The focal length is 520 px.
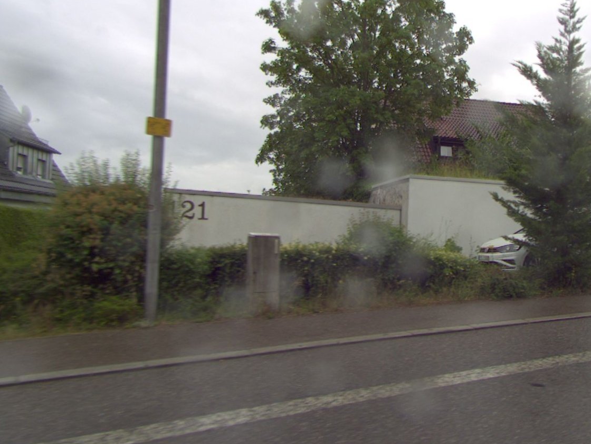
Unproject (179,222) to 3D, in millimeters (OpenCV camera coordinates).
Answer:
(-1539, 8, 7265)

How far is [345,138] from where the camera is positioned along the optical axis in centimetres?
2034

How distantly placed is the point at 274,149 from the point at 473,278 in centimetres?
1684

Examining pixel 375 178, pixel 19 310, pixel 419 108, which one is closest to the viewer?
pixel 19 310

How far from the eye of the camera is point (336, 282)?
7.67 metres

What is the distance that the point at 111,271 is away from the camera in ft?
22.6

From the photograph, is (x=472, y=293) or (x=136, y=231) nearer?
(x=136, y=231)

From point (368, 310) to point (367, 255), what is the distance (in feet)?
2.67

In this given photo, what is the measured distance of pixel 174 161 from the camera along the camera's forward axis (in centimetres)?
688

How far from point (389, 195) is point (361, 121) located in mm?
5494

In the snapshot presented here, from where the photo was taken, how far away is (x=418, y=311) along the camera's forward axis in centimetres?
817

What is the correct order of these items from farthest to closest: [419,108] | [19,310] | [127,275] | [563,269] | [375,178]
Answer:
[419,108], [375,178], [563,269], [127,275], [19,310]

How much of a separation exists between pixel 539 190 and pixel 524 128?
126 centimetres

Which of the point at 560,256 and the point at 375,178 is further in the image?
the point at 375,178

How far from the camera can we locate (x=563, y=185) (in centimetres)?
918

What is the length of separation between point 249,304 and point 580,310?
486cm

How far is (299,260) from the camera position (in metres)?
7.64

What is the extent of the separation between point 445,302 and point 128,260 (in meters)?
4.59

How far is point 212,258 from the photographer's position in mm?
7452

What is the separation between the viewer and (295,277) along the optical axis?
25.1 feet

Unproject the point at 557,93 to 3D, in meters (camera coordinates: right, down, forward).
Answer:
(4.84, -2.29, 9.05)

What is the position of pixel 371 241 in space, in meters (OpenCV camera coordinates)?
(1.20, 0.29, 8.06)

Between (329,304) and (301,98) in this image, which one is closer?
(329,304)
